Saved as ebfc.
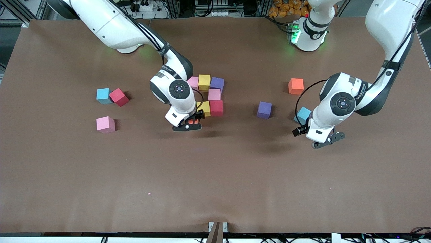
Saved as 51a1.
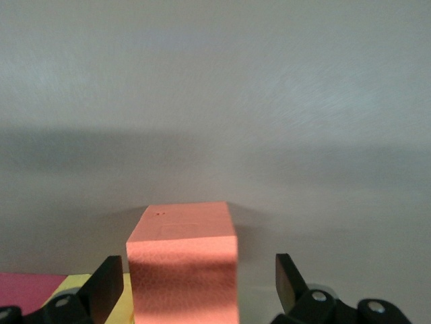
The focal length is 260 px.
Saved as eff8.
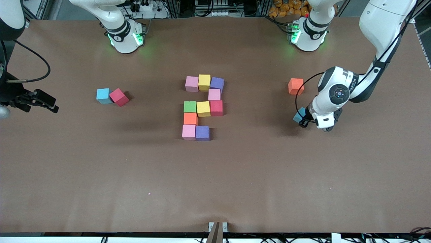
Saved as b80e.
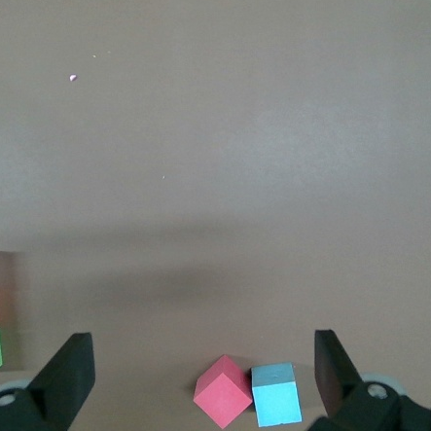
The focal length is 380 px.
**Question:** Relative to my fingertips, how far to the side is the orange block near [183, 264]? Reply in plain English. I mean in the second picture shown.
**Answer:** The sideways correction needed to align the end effector with the orange block near [183, 264] is 0.7 centimetres to the left.

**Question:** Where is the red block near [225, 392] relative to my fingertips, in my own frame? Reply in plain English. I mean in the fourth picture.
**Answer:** My fingers reach the red block near [225, 392] once I move 0.7 centimetres to the right, 24.9 centimetres down and 33.0 centimetres forward.

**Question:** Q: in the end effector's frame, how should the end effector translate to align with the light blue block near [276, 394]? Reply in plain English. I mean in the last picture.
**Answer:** In the plane perpendicular to the gripper's axis, the tool must move to align with the light blue block near [276, 394] by 7.9 centimetres to the right and 25.3 centimetres down.

